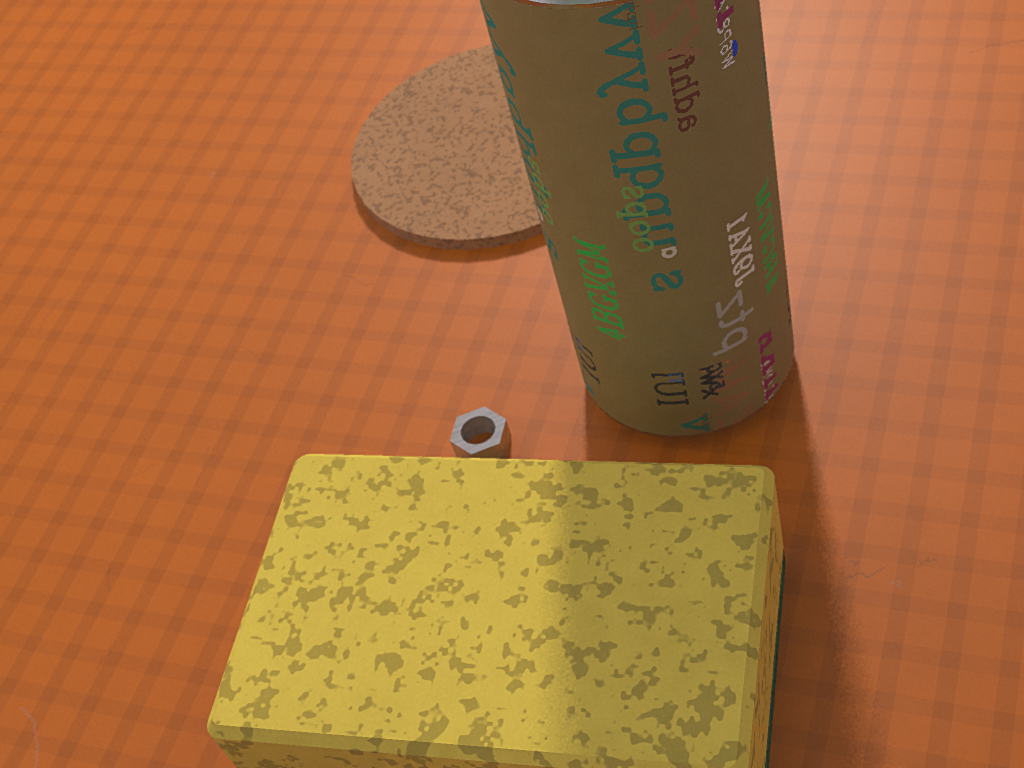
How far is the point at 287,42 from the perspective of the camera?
1.628 ft

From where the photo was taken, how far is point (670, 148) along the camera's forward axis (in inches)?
11.10

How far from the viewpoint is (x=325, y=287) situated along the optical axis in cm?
41.6

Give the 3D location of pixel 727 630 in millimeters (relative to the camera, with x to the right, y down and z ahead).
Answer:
(41, 47, 280)

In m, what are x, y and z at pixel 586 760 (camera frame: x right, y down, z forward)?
(0.014, 0.069, 0.270)

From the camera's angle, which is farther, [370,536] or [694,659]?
[370,536]

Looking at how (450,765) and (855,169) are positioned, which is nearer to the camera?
(450,765)

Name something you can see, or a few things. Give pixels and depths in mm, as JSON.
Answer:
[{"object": "nut", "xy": [479, 426], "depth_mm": 368}]

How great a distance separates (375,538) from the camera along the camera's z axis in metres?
0.311

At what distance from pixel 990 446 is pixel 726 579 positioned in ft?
0.284

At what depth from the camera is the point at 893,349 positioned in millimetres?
359

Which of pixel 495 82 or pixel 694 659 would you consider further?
pixel 495 82

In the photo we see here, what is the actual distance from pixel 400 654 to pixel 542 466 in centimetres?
5.1

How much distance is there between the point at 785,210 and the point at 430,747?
0.188 metres

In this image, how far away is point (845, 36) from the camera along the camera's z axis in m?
0.437

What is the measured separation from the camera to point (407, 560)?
306mm

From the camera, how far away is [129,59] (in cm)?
51.0

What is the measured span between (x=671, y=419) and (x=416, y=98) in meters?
0.161
